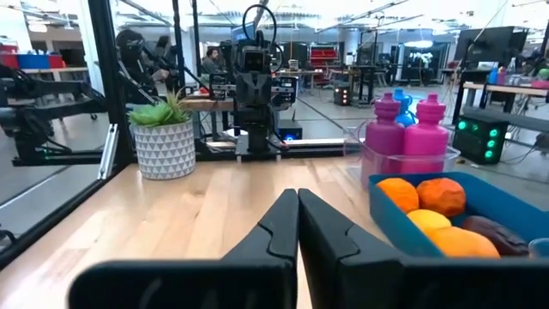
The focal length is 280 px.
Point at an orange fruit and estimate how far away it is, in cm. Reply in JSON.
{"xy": [441, 193], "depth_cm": 43.3}
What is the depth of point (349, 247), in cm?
6.2
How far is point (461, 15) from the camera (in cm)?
484.6
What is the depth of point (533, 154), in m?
3.217
